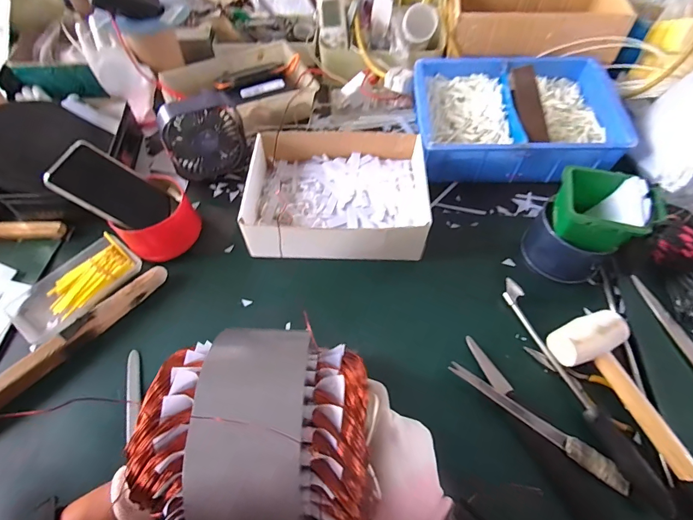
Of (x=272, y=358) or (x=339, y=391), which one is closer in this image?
(x=339, y=391)

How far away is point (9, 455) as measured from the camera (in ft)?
1.366

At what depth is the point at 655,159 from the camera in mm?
555

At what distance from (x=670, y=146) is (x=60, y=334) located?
0.820 metres

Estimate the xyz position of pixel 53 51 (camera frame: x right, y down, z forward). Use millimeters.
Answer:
(-550, -392, 712)

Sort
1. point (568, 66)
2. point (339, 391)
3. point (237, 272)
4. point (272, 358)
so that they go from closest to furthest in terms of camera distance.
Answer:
1. point (339, 391)
2. point (272, 358)
3. point (237, 272)
4. point (568, 66)

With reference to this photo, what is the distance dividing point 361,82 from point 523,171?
30.9 centimetres

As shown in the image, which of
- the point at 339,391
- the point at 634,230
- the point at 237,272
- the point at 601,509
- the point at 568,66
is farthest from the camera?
the point at 568,66

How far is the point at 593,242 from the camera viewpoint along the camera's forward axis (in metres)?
0.458

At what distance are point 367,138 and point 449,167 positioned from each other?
0.437 feet

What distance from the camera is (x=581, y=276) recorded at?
20.21 inches

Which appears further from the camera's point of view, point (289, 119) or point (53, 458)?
point (289, 119)

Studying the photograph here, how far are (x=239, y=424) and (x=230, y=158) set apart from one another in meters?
0.484

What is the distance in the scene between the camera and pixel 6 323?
481mm

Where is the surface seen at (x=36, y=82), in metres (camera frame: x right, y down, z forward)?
(-0.574, -0.329, 0.702)

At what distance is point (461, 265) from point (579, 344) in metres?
0.163

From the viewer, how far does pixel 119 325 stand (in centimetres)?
49.1

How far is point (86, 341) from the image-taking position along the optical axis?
0.467m

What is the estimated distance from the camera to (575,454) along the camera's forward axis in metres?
0.403

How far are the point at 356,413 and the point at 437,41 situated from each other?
744 mm

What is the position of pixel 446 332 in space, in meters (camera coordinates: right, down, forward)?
(0.122, 0.089, 0.480)

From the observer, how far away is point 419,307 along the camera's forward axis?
497mm

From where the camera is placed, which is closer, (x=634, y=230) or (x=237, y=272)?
(x=634, y=230)
